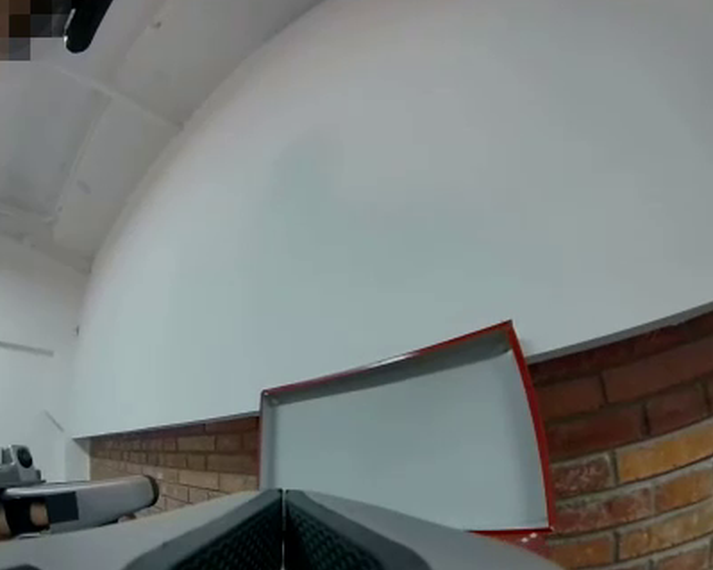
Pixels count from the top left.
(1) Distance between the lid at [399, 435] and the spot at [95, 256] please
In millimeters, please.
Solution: 2970
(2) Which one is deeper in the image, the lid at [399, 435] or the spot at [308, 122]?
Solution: spot at [308, 122]
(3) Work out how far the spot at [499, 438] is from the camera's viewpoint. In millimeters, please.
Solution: 241
